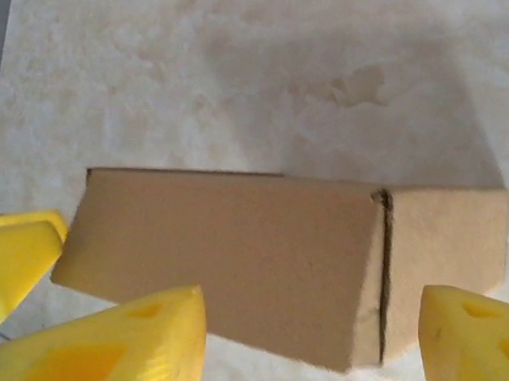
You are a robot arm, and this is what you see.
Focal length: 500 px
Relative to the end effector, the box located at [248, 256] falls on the left.
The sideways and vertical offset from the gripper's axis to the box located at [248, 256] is 2.1 cm to the left and 4.0 cm down.
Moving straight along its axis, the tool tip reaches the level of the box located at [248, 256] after 6.2 cm.
